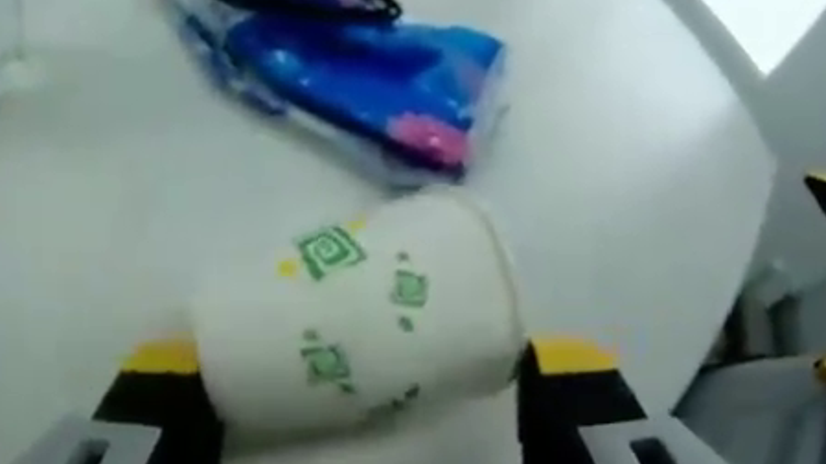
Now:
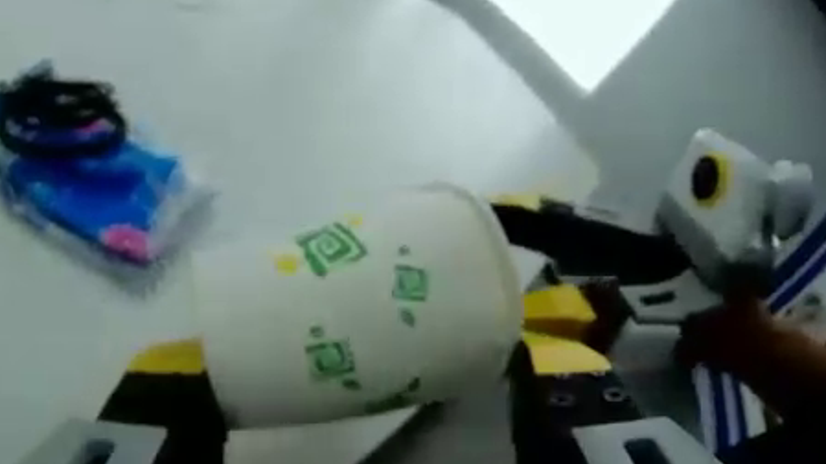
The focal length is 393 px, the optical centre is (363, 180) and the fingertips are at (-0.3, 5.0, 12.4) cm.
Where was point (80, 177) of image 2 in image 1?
[339, 52]
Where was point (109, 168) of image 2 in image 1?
[385, 43]
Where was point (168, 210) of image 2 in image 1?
[489, 105]
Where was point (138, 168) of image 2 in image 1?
[430, 47]
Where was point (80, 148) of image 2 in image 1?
[345, 12]
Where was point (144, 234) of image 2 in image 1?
[459, 132]
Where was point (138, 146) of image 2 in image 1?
[423, 23]
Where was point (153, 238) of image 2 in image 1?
[474, 138]
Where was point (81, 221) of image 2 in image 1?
[350, 107]
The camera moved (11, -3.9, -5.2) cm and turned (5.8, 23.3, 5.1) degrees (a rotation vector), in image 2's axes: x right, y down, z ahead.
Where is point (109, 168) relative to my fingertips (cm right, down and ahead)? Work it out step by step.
Match in image 1: (385, 43)
Lens distortion: too large to triangulate
Estimated depth ≈ 23.2 cm
Right of the camera ≈ -17.7 cm
Down from the camera ≈ -0.8 cm
From the fingertips = (right, down, depth) - fingertips = (-17.7, -0.8, 23.2) - (-0.3, 5.0, 12.4) = (-17.4, -5.8, 10.8) cm
Between the fingers? no
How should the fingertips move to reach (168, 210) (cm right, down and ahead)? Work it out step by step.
Match in image 1: (489, 105)
Lens distortion: too large to triangulate
Estimated depth ≈ 23.9 cm
Right of the camera ≈ -13.0 cm
Down from the camera ≈ 2.1 cm
From the fingertips = (right, down, depth) - fingertips = (-13.0, 2.1, 23.9) - (-0.3, 5.0, 12.4) = (-12.7, -2.9, 11.5) cm
Between the fingers? no
